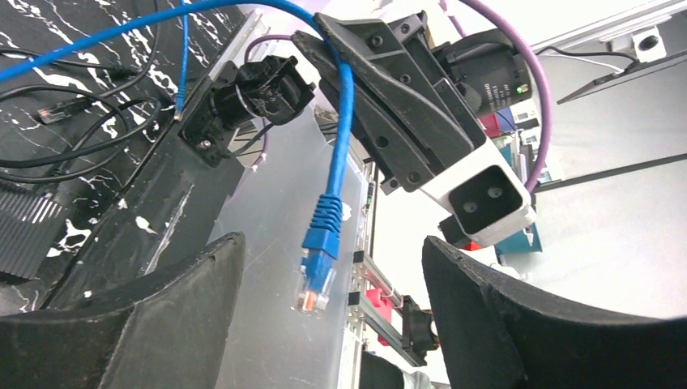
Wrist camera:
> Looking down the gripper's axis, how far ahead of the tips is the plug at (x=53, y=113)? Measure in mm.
188 mm
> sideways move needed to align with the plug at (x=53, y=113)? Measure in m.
Left: 0.266 m
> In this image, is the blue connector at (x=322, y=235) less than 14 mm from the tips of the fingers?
No
